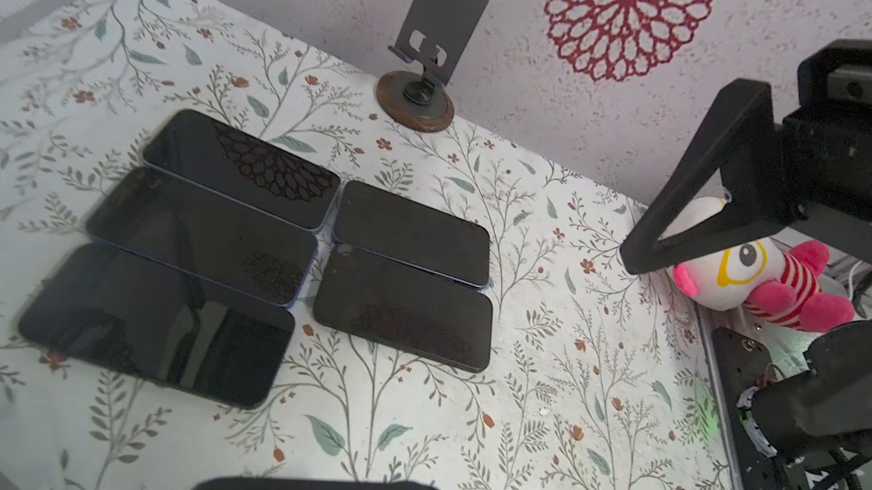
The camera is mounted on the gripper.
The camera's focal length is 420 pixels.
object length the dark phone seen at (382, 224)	0.143 m
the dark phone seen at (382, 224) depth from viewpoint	0.380 m
